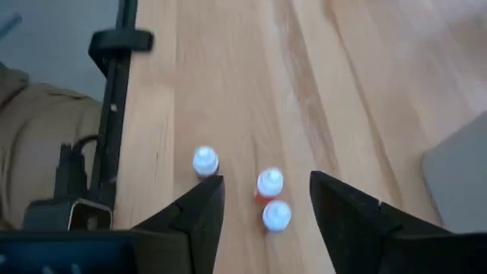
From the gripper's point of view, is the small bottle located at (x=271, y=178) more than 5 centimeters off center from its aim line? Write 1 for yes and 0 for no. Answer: 0
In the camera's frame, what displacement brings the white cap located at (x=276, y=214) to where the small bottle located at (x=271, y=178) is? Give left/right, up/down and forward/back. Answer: left 0.3 centimeters, up 2.3 centimeters, forward 0.2 centimeters
